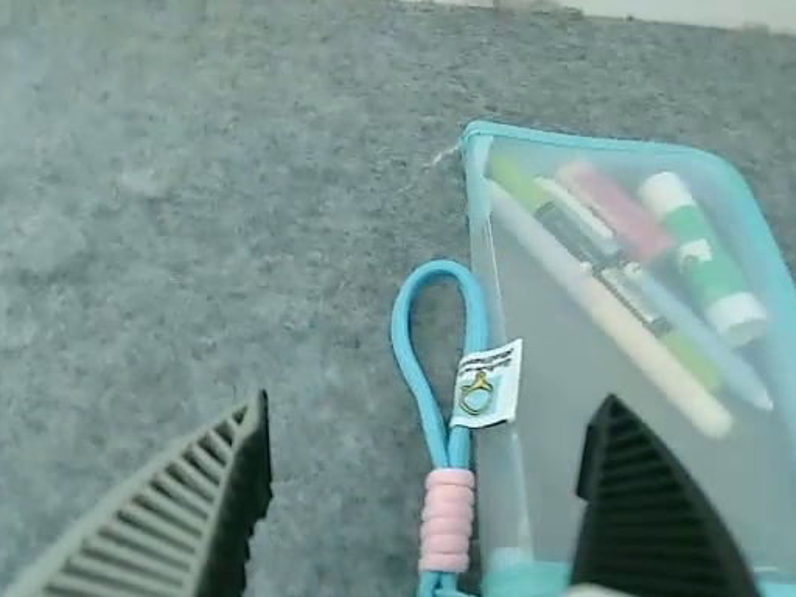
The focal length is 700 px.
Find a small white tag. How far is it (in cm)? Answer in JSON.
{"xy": [487, 384], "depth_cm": 23.7}
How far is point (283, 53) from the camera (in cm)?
39.5
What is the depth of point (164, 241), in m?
0.299
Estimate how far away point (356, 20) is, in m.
0.419
